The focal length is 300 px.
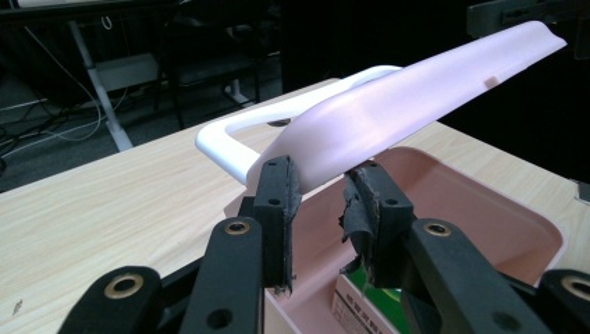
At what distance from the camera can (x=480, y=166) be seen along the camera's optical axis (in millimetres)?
490

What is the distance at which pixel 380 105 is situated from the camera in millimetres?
98

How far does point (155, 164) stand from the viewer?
49.4cm

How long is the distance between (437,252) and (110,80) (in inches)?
71.10

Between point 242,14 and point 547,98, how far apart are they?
109.9 cm

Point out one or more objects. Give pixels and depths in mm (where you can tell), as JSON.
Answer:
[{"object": "card", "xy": [373, 306], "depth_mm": 237}, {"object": "pink lid", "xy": [418, 89]}]

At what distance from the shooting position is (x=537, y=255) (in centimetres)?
25.5

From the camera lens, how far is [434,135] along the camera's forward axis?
1.831ft

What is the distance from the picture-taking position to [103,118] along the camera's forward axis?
180.6 centimetres

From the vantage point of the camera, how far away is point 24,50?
4.955ft

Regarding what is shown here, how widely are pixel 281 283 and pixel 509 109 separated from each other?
1042 mm

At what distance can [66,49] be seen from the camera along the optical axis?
1.498m

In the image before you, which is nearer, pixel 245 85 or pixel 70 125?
pixel 70 125

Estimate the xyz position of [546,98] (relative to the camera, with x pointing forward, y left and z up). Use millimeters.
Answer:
(801, -671, 185)

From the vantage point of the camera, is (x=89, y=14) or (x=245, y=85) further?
(x=245, y=85)

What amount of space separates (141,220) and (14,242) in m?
0.147

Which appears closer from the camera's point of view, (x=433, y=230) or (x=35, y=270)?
(x=433, y=230)

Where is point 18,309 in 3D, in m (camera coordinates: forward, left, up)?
(0.309, 0.284, -0.146)
